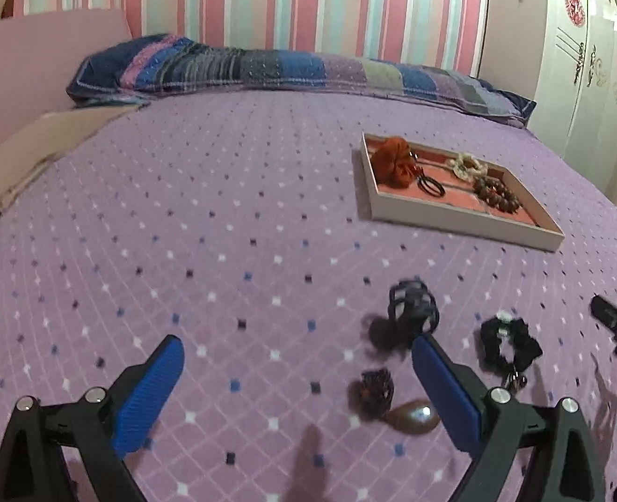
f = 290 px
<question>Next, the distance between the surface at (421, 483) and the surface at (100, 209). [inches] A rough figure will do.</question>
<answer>18 inches</answer>
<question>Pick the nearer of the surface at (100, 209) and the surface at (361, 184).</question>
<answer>the surface at (100, 209)</answer>
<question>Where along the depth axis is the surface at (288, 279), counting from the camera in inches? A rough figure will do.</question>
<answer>10 inches</answer>
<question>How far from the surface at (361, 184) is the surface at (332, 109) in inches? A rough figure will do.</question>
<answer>19 inches</answer>
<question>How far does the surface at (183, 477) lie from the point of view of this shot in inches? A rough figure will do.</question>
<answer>5 inches</answer>
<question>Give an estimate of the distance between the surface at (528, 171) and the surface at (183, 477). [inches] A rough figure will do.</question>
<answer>36 inches</answer>
